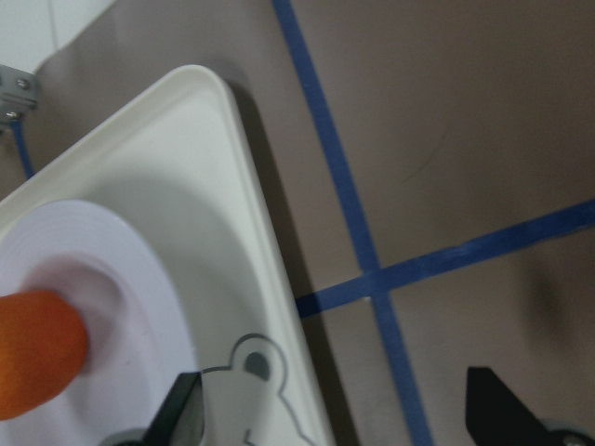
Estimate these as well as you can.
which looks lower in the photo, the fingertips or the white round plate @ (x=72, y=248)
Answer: the fingertips
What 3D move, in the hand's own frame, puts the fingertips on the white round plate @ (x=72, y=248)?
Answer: left 14.7 centimetres; up 3.5 centimetres; forward 9.9 centimetres
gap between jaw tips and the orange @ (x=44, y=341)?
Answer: 18.0 centimetres
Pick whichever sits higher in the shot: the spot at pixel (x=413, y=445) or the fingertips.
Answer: the fingertips
